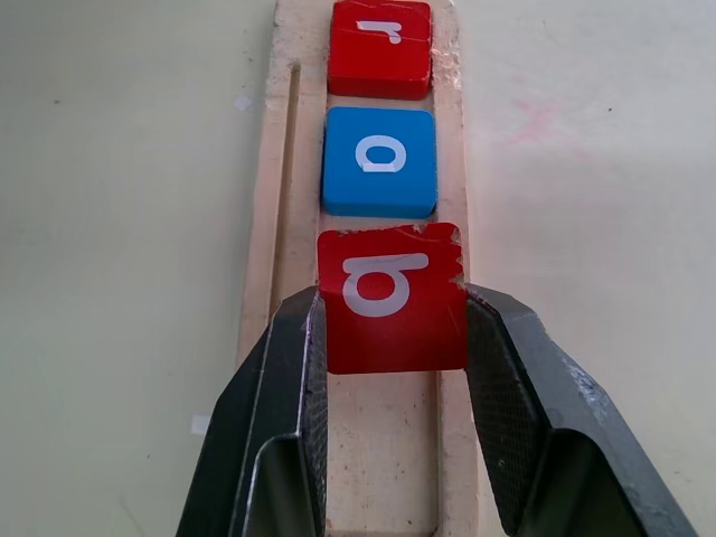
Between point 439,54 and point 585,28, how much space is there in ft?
0.187

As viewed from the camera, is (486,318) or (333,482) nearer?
(486,318)

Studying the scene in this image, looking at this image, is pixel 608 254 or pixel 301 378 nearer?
pixel 301 378

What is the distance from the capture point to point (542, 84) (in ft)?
0.483

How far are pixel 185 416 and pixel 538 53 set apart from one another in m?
0.161

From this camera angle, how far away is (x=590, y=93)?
0.147 meters

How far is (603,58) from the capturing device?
151 mm

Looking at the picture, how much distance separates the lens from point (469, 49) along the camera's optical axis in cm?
15.1

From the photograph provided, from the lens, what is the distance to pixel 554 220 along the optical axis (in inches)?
5.21

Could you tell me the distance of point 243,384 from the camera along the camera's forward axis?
2.61 inches

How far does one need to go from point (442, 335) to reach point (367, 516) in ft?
0.164

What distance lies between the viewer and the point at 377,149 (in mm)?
128

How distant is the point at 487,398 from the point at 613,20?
15.3 cm

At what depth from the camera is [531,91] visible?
146 millimetres

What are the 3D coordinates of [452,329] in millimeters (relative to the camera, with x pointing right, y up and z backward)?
(21, -13, -92)

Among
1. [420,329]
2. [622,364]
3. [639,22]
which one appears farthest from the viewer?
[639,22]

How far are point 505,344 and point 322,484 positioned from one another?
0.121ft

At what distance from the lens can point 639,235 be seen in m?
0.131

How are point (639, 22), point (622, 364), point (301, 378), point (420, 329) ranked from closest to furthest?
point (301, 378) < point (420, 329) < point (622, 364) < point (639, 22)

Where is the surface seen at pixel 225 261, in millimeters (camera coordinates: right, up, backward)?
(-37, 2, -128)

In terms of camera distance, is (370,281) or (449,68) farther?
(449,68)

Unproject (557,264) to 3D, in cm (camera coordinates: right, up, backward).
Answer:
(6.0, 0.1, -12.8)

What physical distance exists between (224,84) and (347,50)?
0.141ft
